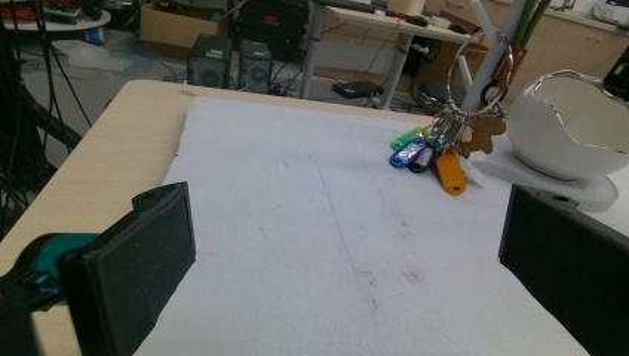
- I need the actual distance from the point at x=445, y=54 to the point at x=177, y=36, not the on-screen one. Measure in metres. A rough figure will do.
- 1.88 metres.
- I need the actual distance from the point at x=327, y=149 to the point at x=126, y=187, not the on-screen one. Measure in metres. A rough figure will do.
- 0.19 metres.
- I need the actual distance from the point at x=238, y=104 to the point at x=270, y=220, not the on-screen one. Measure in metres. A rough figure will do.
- 0.20 metres.
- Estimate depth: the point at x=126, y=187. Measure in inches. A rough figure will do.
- 11 inches.
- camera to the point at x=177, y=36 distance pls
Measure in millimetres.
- 2200 millimetres.
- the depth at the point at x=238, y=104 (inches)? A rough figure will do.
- 16 inches.
